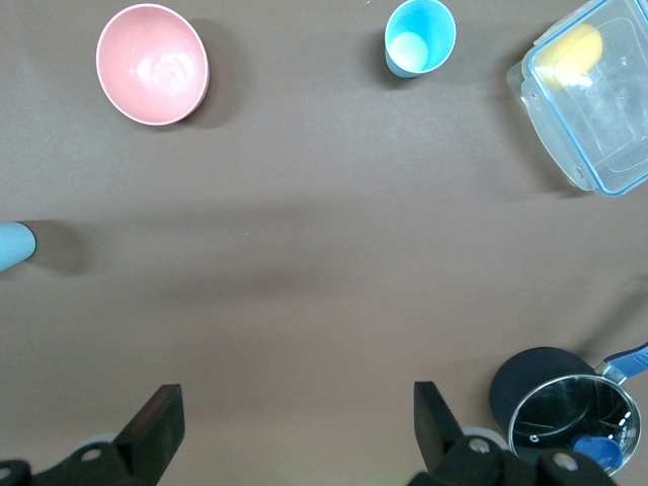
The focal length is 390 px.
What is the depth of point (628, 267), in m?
0.548
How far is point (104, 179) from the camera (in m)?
0.550
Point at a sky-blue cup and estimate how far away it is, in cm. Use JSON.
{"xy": [421, 29], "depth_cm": 47.9}
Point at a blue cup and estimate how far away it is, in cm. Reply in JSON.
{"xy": [16, 237], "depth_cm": 52.4}
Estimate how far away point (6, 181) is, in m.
0.555
